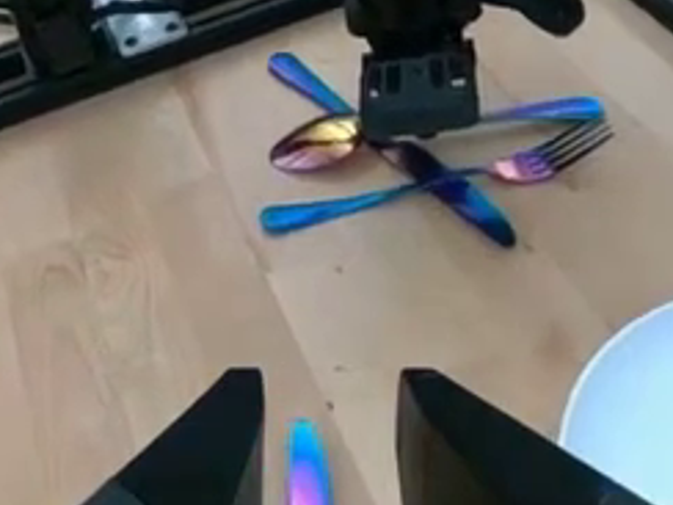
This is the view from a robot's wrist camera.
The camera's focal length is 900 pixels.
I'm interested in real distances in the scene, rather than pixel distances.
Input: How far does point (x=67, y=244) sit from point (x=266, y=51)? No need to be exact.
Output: 0.20m
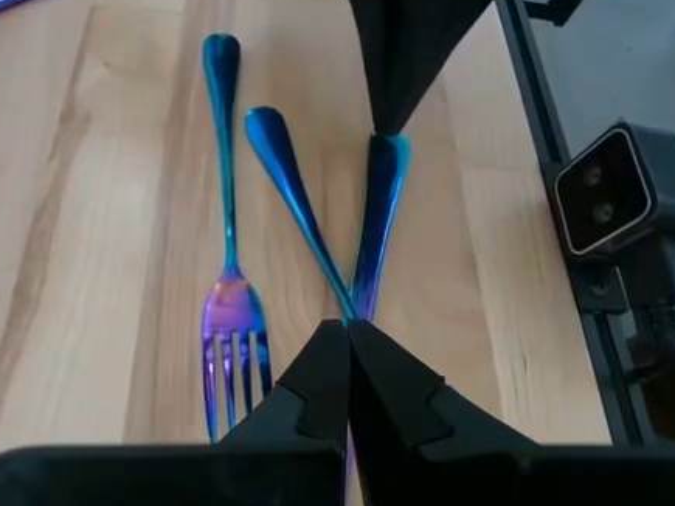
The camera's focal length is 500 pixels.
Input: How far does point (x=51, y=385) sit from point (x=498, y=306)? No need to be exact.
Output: 0.18m
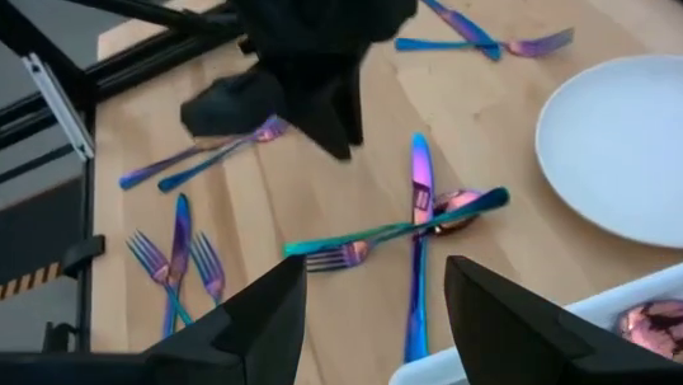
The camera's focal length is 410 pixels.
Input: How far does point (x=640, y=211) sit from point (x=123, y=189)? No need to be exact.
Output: 0.57m
